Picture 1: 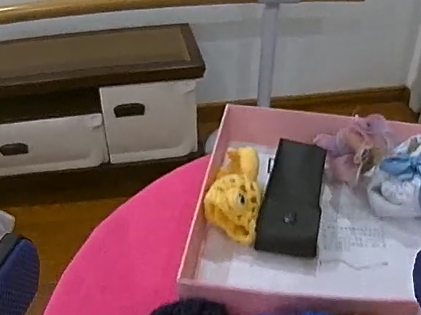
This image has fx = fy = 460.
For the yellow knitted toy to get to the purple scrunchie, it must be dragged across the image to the right.
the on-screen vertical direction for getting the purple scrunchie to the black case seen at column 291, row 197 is down
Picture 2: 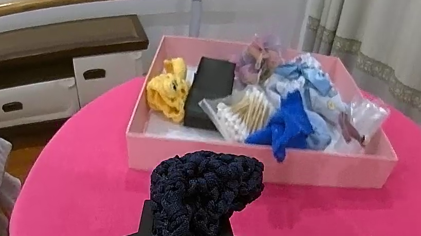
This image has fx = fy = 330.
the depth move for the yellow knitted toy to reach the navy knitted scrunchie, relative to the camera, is closer
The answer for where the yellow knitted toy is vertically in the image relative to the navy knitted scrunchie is up.
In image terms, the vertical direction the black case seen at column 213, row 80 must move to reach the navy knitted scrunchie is down.
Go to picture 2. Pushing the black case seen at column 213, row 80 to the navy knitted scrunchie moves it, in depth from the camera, closer
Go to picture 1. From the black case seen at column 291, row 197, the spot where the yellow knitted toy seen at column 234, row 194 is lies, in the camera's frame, 5.7 cm to the left, 0.6 cm up and 1.0 cm back.
